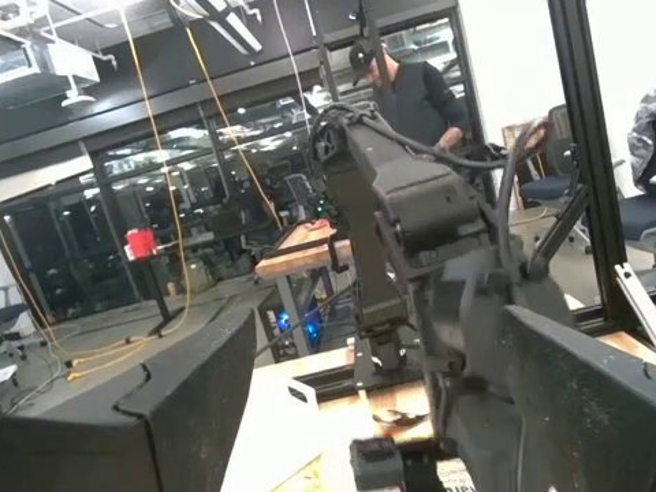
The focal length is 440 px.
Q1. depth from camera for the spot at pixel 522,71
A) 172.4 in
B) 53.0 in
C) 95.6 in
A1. A)

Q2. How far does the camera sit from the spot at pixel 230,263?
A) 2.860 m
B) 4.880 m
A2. B)

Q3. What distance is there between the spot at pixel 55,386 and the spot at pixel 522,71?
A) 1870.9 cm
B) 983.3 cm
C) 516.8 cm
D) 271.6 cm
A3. C)

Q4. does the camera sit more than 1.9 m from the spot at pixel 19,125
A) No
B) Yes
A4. B)

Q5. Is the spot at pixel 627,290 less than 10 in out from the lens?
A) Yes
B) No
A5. B)

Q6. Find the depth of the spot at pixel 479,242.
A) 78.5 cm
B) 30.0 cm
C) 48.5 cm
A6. B)

